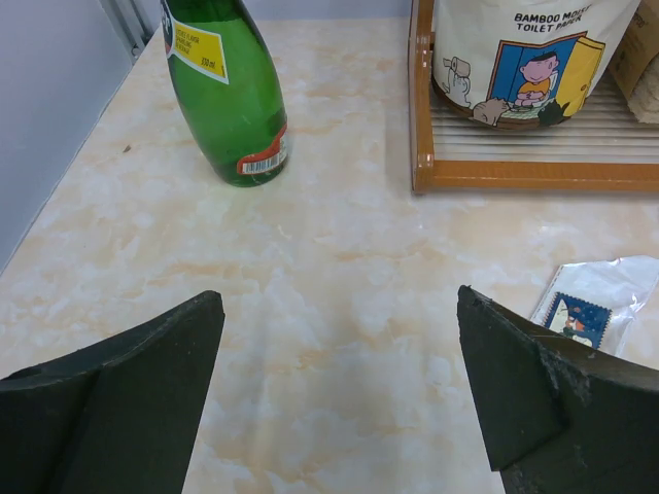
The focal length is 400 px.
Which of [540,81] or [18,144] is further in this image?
[18,144]

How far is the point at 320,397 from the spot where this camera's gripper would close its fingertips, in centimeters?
9.7

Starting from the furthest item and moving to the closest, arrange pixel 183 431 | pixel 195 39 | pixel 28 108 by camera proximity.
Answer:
pixel 28 108
pixel 195 39
pixel 183 431

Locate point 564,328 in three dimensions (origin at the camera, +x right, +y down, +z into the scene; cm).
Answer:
(13.2, 4.7, 22.9)

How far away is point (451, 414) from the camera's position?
0.212 meters

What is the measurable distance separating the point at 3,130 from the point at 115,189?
0.344 ft

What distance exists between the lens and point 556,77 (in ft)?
0.856

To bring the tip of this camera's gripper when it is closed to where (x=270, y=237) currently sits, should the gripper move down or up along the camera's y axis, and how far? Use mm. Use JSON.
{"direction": "up", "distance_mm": 27}

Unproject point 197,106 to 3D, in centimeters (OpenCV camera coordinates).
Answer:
(-8.7, -8.9, 25.4)

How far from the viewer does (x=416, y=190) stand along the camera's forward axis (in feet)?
0.925

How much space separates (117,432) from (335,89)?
351 millimetres

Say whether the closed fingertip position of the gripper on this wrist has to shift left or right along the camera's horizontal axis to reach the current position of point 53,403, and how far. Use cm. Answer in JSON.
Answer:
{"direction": "left", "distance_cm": 4.5}

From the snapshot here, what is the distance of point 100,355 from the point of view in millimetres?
85

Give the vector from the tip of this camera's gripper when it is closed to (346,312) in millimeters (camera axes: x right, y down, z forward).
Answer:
(6, 21, 100)

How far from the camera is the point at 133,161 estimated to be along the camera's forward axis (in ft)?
1.119

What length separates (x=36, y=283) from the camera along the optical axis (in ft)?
0.911

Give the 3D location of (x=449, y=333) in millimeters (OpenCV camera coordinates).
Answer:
(68, 51, 237)

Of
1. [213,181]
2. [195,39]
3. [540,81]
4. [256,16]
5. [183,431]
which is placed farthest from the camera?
[256,16]

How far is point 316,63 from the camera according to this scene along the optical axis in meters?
0.402

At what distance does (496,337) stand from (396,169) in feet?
0.722

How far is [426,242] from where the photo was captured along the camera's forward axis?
274 millimetres

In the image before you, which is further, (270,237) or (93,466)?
(270,237)

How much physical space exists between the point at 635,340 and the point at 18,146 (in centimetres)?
46.9

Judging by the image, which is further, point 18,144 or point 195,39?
point 18,144

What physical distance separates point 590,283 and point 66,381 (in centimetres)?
27.2

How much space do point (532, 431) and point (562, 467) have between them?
1.2cm

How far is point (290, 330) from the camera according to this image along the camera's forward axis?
24.5 cm
